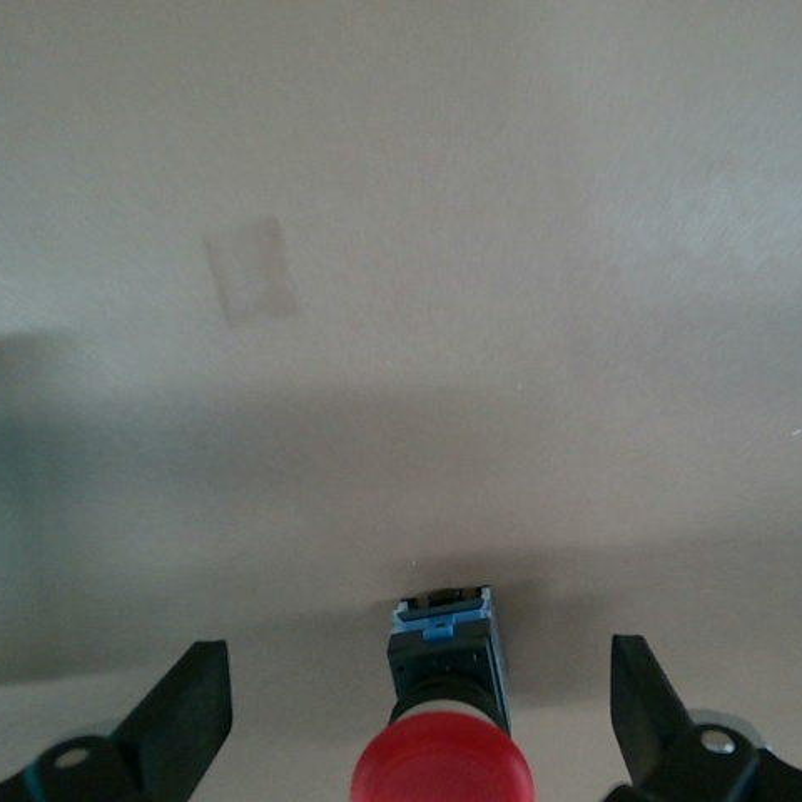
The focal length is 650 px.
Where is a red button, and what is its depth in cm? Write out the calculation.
Location: (435, 756)
Endpoints: (361, 756), (522, 756)
Apparent size = 522 − 361 = 161 px
Actual size ≈ 3.4 cm
Distance from the camera = focal length × actual size ÷ apparent size = 650 × 3.4 ÷ 161 = 13.7 cm
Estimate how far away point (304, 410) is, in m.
0.20
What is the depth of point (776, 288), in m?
0.20
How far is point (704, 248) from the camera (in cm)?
19.4
